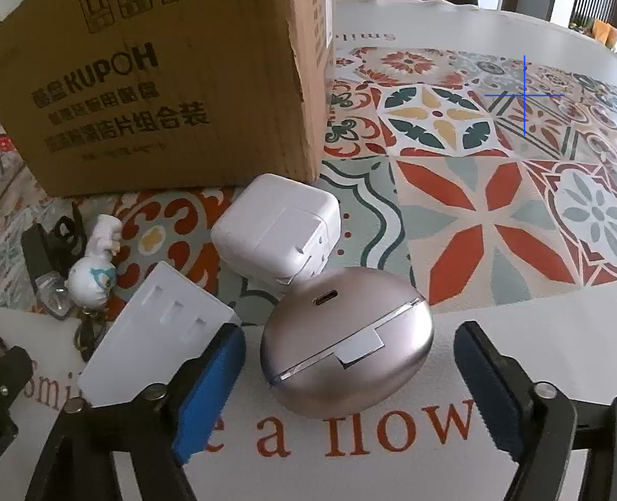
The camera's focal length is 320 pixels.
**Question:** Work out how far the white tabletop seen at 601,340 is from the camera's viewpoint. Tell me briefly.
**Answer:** 9.9 cm or so.

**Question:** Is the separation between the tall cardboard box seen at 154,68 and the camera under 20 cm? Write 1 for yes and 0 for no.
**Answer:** 1

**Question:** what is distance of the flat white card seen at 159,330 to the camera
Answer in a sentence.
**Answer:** It's 11.7 cm away.

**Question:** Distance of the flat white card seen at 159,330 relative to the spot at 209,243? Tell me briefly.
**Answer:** Roughly 5.6 cm.

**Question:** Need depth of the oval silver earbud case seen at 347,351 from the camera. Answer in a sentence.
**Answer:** Its depth is about 9.3 cm.

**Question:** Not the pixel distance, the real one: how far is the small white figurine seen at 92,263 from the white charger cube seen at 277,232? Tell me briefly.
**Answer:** Straight line: 10.0 cm.

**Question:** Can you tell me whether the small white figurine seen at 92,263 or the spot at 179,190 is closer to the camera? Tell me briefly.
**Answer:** Closer: the small white figurine seen at 92,263

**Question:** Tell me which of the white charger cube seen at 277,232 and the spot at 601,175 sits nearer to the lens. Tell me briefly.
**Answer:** The white charger cube seen at 277,232, I think.

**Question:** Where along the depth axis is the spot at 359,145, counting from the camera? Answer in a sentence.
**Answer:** It's roughly 18.7 cm from the lens.

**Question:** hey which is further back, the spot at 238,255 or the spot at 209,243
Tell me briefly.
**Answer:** The spot at 209,243, by depth.

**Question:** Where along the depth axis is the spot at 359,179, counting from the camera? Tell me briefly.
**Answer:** 17.0 cm, roughly.

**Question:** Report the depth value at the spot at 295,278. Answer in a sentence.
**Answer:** The depth is 12.0 cm.

